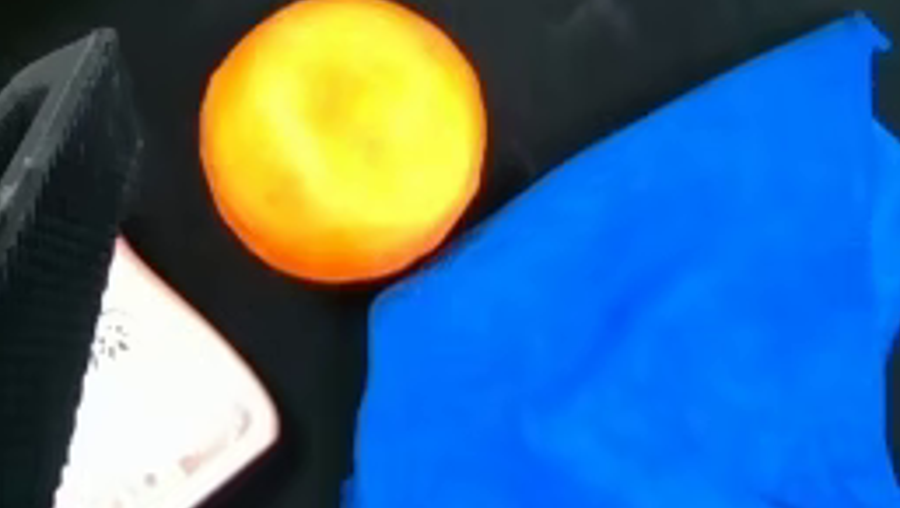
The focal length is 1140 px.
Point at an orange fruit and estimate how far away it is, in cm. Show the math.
Location: (344, 113)
Opposite edges: (243, 239), (446, 36)
Span in the image = √((446 − 243)² + (239 − 36)²) = 287 px
Actual span ≈ 7.2 cm
Distance from the camera = focal length × actual span / span in the image = 1140 × 7.2 / 287 = 28.6 cm
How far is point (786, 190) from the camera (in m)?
0.33
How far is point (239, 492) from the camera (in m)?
0.28
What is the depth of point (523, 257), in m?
0.30
